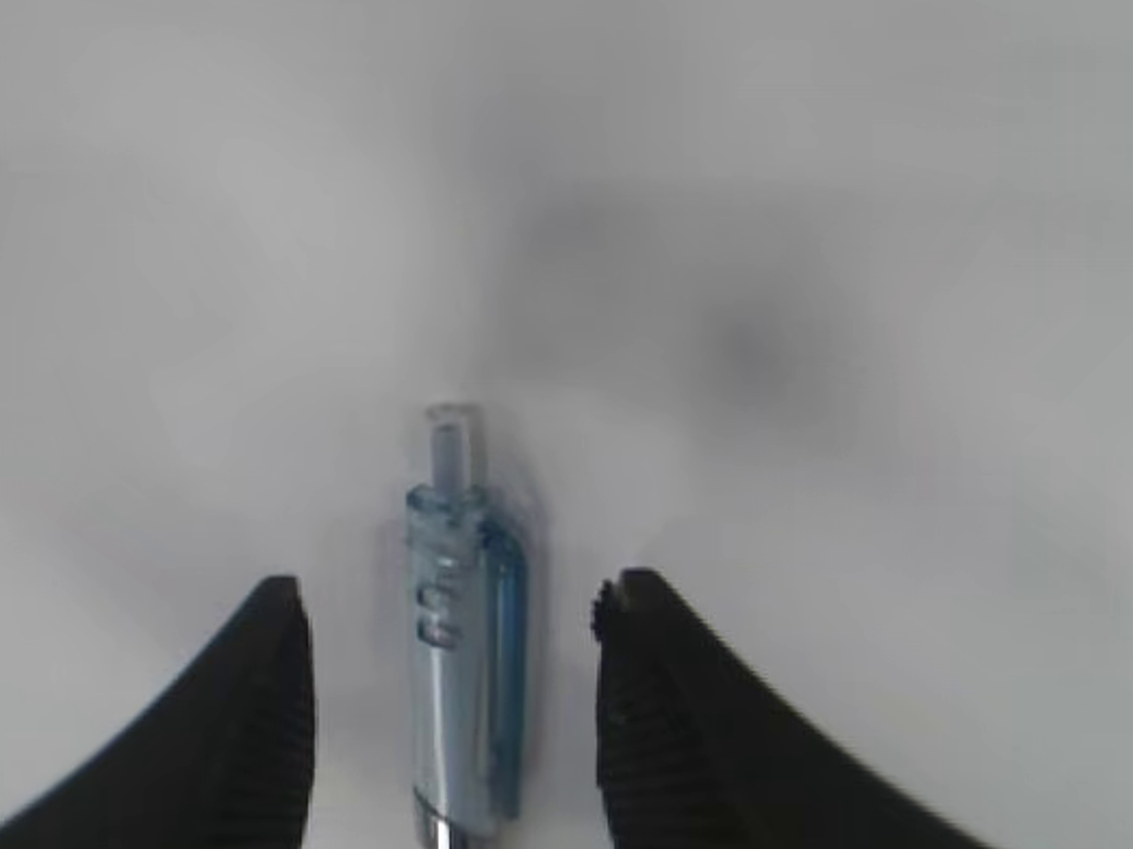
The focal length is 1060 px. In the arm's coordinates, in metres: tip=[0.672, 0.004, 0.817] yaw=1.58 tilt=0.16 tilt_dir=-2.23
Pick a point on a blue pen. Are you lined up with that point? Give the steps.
Blue pen: at (467, 567)
Spot straight below the gripper: (462, 548)
Offset right in the picture ~ 0.001 m
Offset up in the picture ~ -0.003 m
Picture right, in the arm's axes = (cos(yaw), sin(yaw)) = (cos(1.58), sin(1.58)) = (-0.009, 1.000)
Picture up, in the arm's axes = (-sin(yaw), cos(yaw)) = (-1.000, -0.009)
Move = offset right * picture right + offset up * picture up = 0.001 * (-0.009, 1.000) + (-0.003) * (-1.000, -0.009) = (0.003, 0.001) m
New position = tip + move = (0.672, 0.004) + (0.003, 0.001) = (0.675, 0.005) m
Distance to move = sqrt(0.003**2 + 0.001**2) = 0.003 m
Lined up (within 0.02 m)? 0.003 < 0.02, so yes
